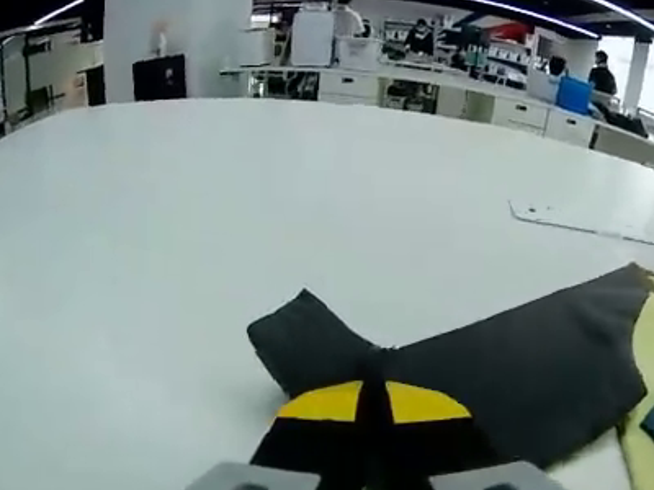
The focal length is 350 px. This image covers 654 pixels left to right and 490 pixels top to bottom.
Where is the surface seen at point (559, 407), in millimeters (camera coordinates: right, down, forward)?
(139, 103, 159)

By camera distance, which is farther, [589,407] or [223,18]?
[223,18]

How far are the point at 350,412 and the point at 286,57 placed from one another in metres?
2.48

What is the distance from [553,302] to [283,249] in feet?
0.81

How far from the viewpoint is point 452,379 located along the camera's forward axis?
0.19 metres

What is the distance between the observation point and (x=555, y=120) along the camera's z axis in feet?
6.06

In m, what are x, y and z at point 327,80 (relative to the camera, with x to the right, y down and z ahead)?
(-0.016, -1.052, 2.045)

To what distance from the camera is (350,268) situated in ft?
0.96

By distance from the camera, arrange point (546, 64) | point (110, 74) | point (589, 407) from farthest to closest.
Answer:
point (546, 64), point (110, 74), point (589, 407)

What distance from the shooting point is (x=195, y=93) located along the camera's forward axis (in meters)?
2.20

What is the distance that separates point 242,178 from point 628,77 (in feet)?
22.93

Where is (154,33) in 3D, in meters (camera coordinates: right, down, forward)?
(-1.264, -1.452, 1.868)

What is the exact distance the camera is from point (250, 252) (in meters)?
0.31

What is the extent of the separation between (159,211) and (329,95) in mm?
1967

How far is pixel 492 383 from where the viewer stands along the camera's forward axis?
0.615 feet

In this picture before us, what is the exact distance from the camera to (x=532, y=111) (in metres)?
1.87

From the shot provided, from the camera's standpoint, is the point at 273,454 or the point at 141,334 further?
the point at 141,334

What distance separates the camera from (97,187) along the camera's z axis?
43.1 cm

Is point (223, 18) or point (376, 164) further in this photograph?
point (223, 18)

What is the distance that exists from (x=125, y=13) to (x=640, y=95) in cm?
731.5

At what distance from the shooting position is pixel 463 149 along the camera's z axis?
619 millimetres

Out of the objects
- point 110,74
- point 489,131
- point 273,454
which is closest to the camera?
point 273,454

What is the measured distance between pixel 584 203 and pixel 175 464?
0.60m
